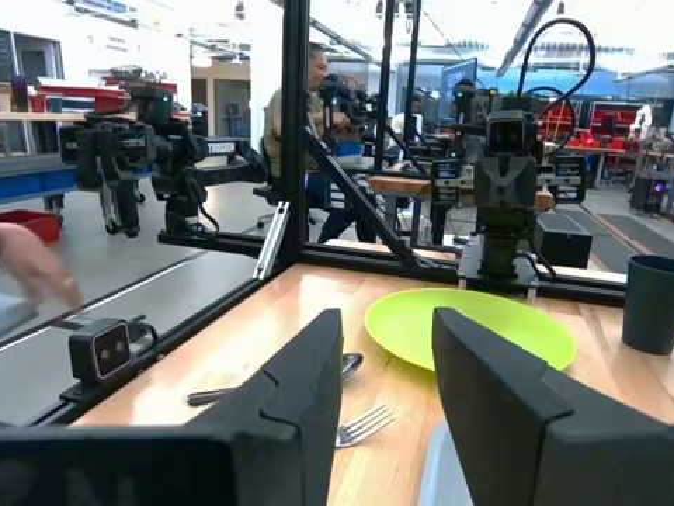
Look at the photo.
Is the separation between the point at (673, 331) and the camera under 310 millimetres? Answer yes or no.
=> no
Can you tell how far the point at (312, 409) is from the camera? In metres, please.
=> 0.064 metres.
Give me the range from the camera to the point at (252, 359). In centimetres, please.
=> I'd estimate 48.6 centimetres.
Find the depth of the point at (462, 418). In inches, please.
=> The depth is 3.4 inches.
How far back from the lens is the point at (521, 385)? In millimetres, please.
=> 67 millimetres, roughly.
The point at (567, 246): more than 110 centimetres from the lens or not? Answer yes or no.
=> yes
